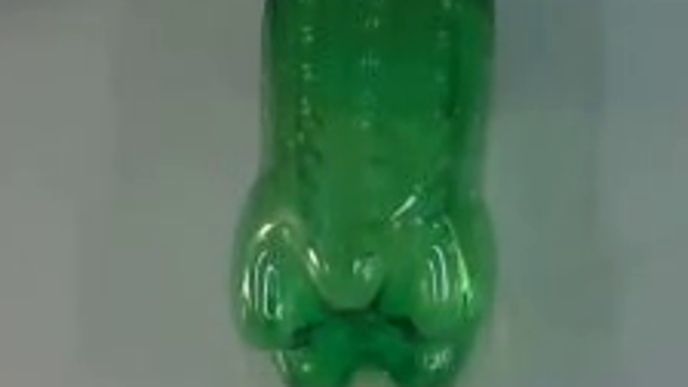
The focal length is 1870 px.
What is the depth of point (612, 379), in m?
0.460
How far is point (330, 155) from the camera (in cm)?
44.0
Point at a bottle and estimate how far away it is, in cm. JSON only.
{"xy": [363, 238], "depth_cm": 42.5}
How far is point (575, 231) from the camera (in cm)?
48.8
